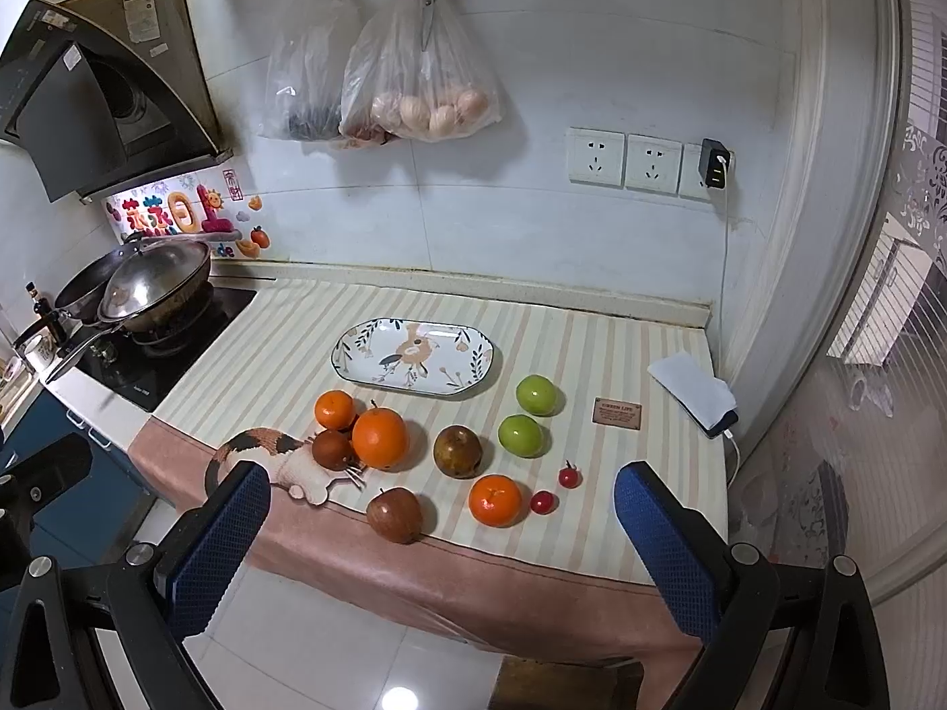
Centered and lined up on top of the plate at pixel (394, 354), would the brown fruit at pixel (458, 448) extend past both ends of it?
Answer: no
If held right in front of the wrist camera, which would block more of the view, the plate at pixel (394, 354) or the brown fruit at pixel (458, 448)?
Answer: the plate
